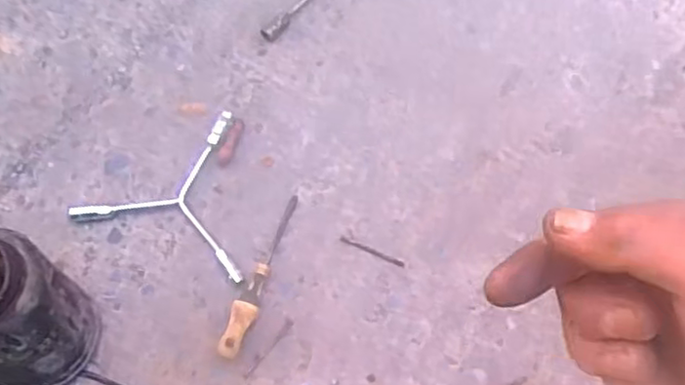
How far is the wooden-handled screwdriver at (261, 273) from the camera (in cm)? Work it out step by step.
Edge pixels: (292, 194), (233, 359)
Real size parallel to the image plane ≈ 20.8 cm
Size in the image = sqrt((292 - 233)^2 + (359 - 194)^2) = 175 px
Focal length ≈ 680 px
Distance from the camera = focal length * real size / size in the image = 680 * 20.8 / 175 = 80.8 cm
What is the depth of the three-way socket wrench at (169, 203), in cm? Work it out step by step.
Edge pixels: (69, 217), (232, 113)
Real size parallel to the image plane ≈ 24.2 cm
Size in the image = sqrt((232 - 69)^2 + (217 - 113)^2) = 193 px
Distance from the camera = focal length * real size / size in the image = 680 * 24.2 / 193 = 85.3 cm
